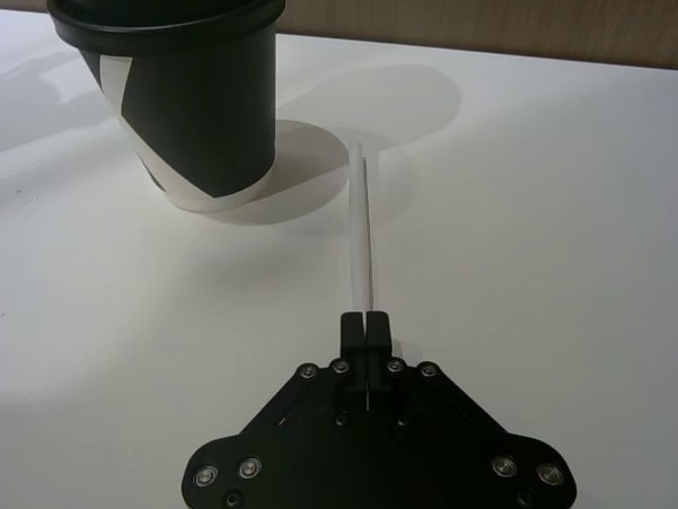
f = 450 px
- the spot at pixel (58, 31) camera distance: 16.0 cm
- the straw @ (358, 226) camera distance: 22.0 cm
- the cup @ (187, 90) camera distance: 16.7 cm
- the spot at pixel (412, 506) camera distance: 9.7 cm
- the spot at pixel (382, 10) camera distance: 34.2 cm
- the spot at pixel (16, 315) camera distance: 18.7 cm
